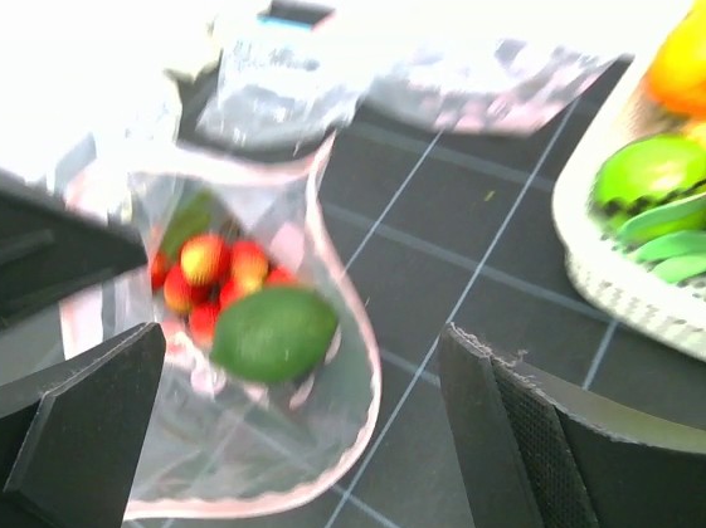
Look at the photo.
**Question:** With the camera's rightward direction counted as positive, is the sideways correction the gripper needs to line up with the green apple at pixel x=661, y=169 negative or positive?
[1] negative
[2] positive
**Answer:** 2

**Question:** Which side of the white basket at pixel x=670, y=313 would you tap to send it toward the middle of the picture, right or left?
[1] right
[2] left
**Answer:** 1

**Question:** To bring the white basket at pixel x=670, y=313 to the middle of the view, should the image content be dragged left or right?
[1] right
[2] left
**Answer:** 2

